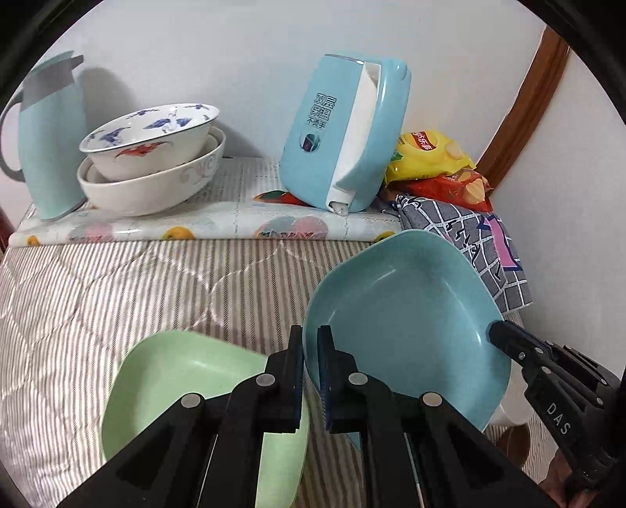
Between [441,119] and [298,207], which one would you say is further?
[441,119]

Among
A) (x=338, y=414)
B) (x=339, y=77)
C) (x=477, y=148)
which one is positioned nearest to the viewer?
(x=338, y=414)

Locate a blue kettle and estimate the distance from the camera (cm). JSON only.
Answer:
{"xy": [344, 133], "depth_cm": 22.2}

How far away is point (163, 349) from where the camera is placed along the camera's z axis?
0.152 metres

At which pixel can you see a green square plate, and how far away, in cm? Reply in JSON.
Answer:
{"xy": [184, 387], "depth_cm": 15.2}

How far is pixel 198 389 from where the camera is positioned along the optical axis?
15.5 centimetres

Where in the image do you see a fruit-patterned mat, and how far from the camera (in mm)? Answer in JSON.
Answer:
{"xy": [219, 227], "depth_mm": 234}

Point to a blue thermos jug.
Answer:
(51, 133)

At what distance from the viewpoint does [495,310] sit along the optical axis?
0.454 ft

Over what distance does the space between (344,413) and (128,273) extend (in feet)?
0.794

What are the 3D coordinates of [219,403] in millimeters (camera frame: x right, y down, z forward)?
(-31, 46, 71)

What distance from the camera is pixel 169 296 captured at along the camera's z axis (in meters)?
0.200

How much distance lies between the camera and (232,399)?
0.067m

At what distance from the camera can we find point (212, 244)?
24.5cm

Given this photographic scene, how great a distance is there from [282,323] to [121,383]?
150 millimetres

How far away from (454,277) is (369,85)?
19.5 centimetres

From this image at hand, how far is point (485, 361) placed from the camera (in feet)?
0.439

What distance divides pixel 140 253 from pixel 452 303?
30.2 centimetres

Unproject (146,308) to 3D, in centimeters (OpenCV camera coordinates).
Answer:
(-15.2, 3.4, 18.7)

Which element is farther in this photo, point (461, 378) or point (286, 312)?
point (286, 312)

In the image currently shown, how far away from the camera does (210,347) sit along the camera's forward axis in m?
0.159

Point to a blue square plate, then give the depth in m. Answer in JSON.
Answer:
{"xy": [407, 313], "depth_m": 0.151}
